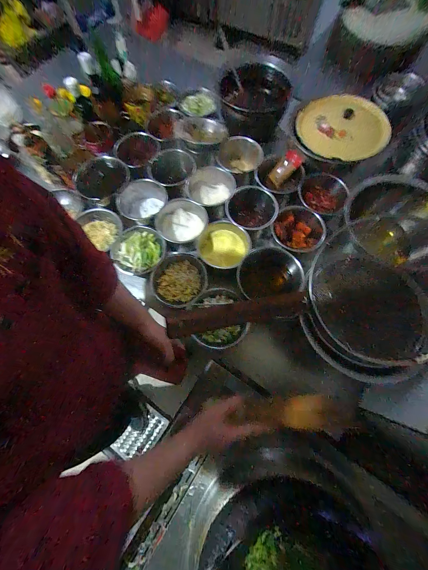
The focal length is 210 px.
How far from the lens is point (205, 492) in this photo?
54.3cm

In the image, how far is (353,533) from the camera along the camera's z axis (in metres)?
0.444

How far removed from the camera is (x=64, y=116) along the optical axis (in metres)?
0.712

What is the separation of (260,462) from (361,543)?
224mm

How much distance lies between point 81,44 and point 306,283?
98.6 centimetres

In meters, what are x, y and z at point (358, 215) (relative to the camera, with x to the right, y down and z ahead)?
(0.419, -0.201, 0.611)

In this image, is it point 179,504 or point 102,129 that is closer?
point 179,504

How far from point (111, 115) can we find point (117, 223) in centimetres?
43.0

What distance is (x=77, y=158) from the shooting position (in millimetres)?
731

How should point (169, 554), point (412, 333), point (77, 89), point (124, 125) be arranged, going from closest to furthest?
point (412, 333) < point (169, 554) < point (77, 89) < point (124, 125)

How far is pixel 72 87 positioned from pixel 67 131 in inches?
5.03

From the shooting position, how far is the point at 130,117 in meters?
0.767

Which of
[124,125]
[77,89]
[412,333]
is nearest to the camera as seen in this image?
[412,333]

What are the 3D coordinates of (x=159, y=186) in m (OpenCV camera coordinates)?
(-0.180, -0.326, 0.698)

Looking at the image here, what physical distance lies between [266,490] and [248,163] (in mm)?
978

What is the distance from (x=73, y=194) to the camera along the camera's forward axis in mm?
708

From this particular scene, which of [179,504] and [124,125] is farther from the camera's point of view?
[124,125]

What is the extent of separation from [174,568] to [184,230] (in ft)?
2.880

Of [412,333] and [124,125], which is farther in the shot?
[124,125]

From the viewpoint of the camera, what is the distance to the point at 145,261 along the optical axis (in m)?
0.670

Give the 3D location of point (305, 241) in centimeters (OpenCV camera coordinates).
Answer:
(28.5, -13.7, 65.5)

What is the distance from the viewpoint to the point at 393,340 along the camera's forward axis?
469 millimetres

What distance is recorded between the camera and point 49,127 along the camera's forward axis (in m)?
0.717
